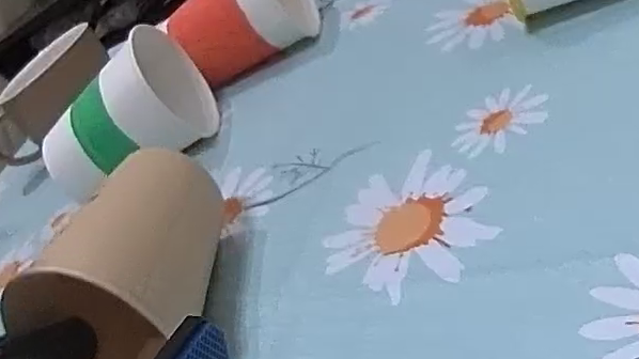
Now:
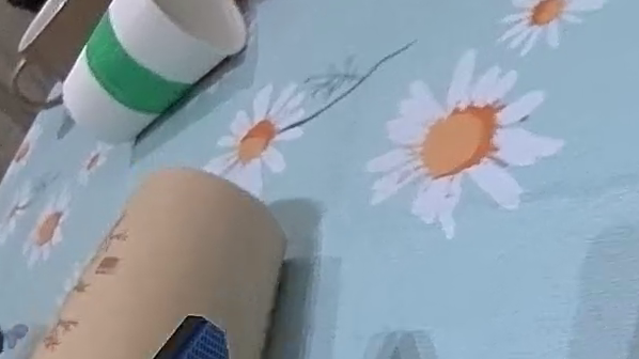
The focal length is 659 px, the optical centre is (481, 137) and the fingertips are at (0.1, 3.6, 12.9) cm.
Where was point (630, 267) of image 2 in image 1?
[551, 329]
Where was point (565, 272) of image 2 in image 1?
[494, 333]
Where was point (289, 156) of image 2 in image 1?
[253, 230]
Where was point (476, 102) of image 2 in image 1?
[427, 194]
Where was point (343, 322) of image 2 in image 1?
out of view
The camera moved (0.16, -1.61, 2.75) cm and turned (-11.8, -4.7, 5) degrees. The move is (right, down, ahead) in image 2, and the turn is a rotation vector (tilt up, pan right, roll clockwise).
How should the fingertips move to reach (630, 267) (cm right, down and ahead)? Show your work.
In image 1: (551, 329)
Lens distortion: small
Without the rotation = (551, 329) rotated by (11.8, 4.7, -5) degrees = (613, 181)
Disparity in y = 181 - 267 = -86 px
Pixels from centre = 181 - 137 = 44 px
Depth = (focal length × move down - pixels from centre × move ahead) / disparity = (659 × (-1.61) - 44 × 2.75) / (-86) = (-1060.99 - 121) / (-86) = -1181.99 / (-86) = 13.7 cm
Right of the camera = (x - centre x) × depth / focal length = (630 - 481) × 13.7 / 659 = 3.1 cm
Down from the camera = (y - centre y) × depth / focal length = (267 - 137) × 13.7 / 659 = 2.7 cm
Offset = (right, down, depth) - fingertips = (3.1, 2.7, 13.7) - (0.1, 3.6, 12.9) = (3.0, -0.9, 0.8) cm
Between the fingers? maybe
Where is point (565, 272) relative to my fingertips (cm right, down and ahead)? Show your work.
In image 1: (494, 333)
Lens distortion: small
Without the rotation = (494, 333) rotated by (11.8, 4.7, -5) degrees = (558, 189)
Disparity in y = 189 - 272 = -83 px
Pixels from centre = 189 - 137 = 52 px
Depth = (focal length × move down - pixels from centre × move ahead) / disparity = (659 × (-1.61) - 52 × 2.75) / (-83) = (-1060.99 - 143) / (-83) = -1203.99 / (-83) = 14.5 cm
Right of the camera = (x - centre x) × depth / focal length = (565 - 481) × 14.5 / 659 = 1.8 cm
Down from the camera = (y - centre y) × depth / focal length = (272 - 137) × 14.5 / 659 = 3.0 cm
Offset = (right, down, depth) - fingertips = (1.8, 3.0, 14.5) - (0.1, 3.6, 12.9) = (1.7, -0.6, 1.6) cm
Between the fingers? no
